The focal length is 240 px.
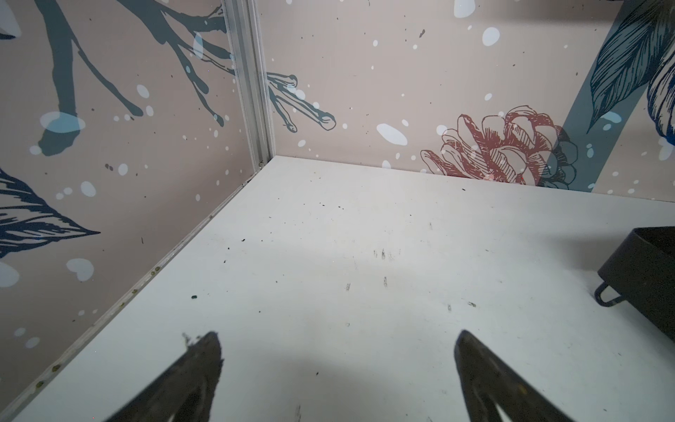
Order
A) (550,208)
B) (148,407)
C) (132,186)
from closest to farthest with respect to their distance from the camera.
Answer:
(148,407) → (132,186) → (550,208)

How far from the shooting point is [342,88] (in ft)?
1.453

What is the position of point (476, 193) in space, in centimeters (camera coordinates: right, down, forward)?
(22.9, -1.8, 38.6)

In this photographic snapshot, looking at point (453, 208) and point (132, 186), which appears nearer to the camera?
point (132, 186)

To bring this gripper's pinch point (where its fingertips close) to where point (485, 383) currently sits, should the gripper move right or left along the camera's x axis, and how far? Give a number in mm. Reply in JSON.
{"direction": "right", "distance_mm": 49}

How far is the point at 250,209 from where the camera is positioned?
34.6 cm

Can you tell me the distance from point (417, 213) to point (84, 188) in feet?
1.262

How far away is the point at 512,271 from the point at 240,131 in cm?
48.0

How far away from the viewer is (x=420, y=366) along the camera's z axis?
7.36 inches

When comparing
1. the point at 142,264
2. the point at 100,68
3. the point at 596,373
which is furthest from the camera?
the point at 142,264

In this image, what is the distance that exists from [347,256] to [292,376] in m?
0.126

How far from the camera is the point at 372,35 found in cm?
39.4

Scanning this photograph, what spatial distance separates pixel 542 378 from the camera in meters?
0.182

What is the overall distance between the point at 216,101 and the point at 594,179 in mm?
673

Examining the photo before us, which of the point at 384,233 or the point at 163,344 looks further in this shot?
the point at 384,233

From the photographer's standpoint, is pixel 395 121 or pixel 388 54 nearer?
pixel 388 54

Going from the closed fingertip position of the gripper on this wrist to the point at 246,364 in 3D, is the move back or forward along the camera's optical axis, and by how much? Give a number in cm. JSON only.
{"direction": "forward", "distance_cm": 9.3}

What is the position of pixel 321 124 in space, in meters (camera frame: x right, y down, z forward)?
(-0.030, -0.155, 0.485)

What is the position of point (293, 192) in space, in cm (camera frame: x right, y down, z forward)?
(-6.8, -1.9, 38.2)

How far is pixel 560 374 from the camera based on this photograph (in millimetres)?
184

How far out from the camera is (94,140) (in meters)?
0.239

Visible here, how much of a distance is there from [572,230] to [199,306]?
0.462 meters

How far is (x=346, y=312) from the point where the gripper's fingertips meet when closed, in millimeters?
136

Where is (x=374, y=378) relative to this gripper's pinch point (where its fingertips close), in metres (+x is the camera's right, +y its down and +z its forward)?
(0.030, 0.072, 0.086)

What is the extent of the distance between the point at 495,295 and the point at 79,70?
17.70 inches

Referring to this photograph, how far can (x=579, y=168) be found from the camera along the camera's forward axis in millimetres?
421

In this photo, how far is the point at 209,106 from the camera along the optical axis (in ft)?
1.248
